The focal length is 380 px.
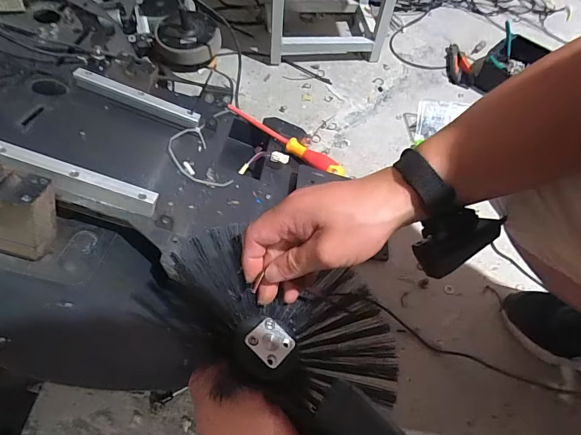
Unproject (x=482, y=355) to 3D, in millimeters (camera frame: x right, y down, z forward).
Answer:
(306, 219, 598)

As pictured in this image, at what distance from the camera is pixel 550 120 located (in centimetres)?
28.7

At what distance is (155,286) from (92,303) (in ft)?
0.221

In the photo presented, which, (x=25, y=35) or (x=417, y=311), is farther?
(x=25, y=35)

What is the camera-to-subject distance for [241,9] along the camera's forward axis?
1.053 metres

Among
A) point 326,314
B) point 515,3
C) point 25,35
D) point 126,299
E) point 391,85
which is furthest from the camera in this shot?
point 515,3

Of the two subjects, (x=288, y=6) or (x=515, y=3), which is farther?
(x=515, y=3)

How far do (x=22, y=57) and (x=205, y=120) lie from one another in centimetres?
35.5

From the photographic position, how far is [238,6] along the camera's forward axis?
1.064 meters

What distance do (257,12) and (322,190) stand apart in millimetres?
905

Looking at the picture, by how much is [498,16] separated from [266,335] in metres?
1.242

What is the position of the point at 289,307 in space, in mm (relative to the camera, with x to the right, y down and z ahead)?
(-1, 88, 375)

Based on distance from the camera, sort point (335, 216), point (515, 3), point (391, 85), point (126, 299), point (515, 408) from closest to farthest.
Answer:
point (335, 216)
point (126, 299)
point (515, 408)
point (391, 85)
point (515, 3)

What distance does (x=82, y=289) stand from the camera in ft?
1.387

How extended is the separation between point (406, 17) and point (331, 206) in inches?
40.59

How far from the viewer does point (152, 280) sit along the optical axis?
0.464 metres

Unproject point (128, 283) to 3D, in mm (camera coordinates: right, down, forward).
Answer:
(-185, 76, 449)

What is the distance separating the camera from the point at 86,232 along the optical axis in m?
0.475

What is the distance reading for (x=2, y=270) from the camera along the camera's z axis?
0.408 metres

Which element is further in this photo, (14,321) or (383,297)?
(383,297)

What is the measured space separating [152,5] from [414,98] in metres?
0.693

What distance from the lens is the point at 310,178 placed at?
0.597 metres

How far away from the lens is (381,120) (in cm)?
87.5
